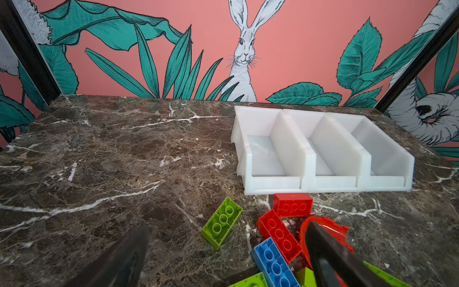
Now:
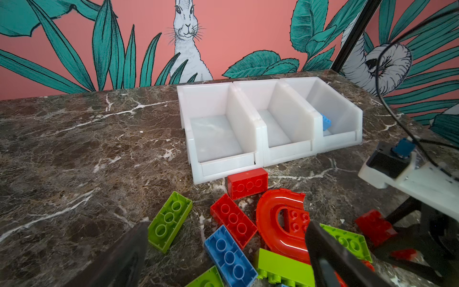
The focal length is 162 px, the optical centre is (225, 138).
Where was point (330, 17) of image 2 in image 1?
[380, 60]
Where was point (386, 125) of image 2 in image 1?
[439, 178]
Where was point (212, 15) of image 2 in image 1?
[268, 48]
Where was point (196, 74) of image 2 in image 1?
[242, 95]
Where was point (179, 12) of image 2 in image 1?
[241, 43]
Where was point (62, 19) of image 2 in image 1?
[153, 41]
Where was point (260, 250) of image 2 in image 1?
[306, 269]
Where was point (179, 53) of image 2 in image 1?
[233, 76]
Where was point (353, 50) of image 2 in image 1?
[402, 93]
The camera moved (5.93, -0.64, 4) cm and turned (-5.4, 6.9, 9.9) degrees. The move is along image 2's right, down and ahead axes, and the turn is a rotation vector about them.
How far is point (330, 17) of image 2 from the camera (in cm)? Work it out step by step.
Same point in image 1: (380, 60)
Lens distortion: small, but non-square pixels can throw off triangulation
Depth ~ 58.0 cm
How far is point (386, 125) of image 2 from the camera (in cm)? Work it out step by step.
Same point in image 1: (439, 178)
Lens distortion: small
Corrected for the turn = (439, 178) rotated by (5.4, -6.9, -9.9) degrees = (393, 128)
Shift in x = 393 - 386 = 7 px, too small to triangulate
Depth ~ 45.0 cm
